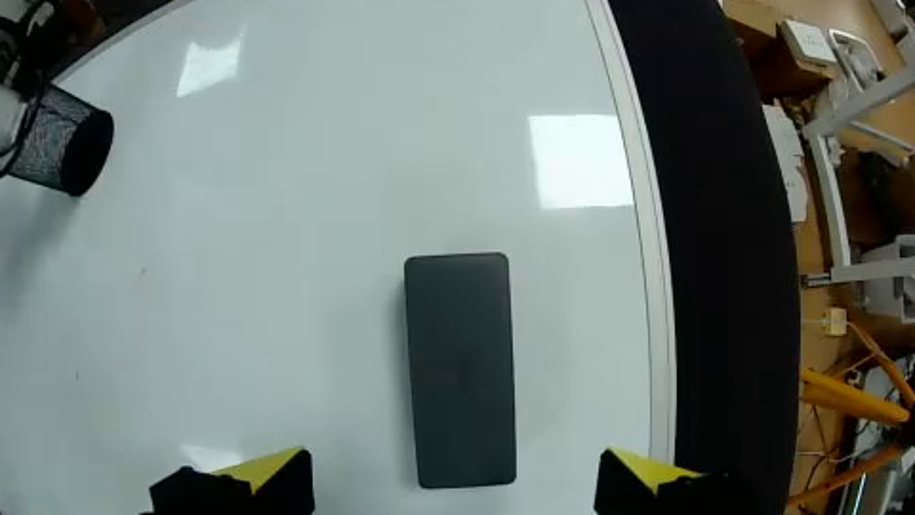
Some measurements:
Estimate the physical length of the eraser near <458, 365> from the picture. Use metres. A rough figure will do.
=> 0.11 metres
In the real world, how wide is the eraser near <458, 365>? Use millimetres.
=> 47 millimetres
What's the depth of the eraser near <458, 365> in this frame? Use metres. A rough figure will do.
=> 0.18 metres
